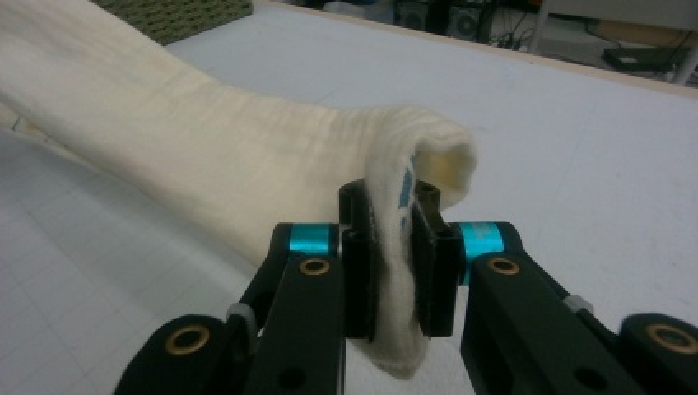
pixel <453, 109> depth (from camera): 306 millimeters
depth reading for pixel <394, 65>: 376 millimeters
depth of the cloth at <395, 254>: 85 millimeters
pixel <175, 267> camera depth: 195 millimeters
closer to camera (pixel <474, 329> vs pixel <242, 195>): pixel <474, 329>
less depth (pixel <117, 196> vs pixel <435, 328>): pixel <435, 328>
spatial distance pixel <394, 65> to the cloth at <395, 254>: 331 millimeters
